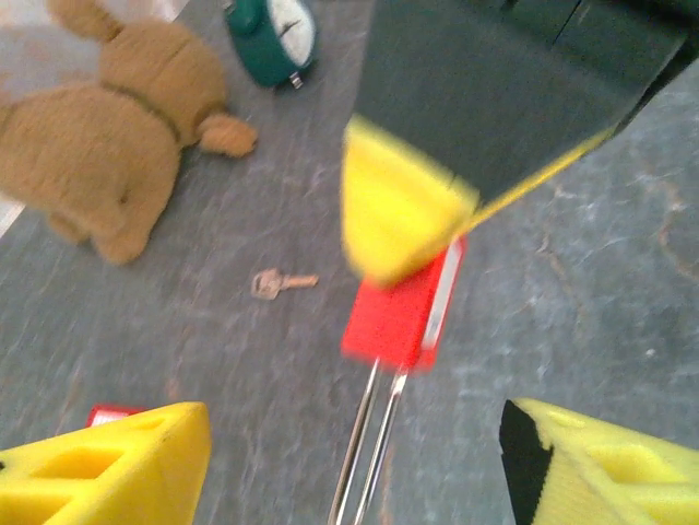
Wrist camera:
**Splitting the picture with one vertical line so the key near x=282, y=284 and the red padlock land on different sides, which side gets the key near x=282, y=284: right or left?**
left

**Which gripper side, right or left, should face away from the teddy bear for a sideways push, as the camera sees it?**
right

**If the teddy bear were exchanged with the shackle, would the teddy bear have to travel leftward in the camera's view?**
no

**If the red padlock slides right in the image, does the sideways gap between it and the key near x=282, y=284 get smaller?**
no

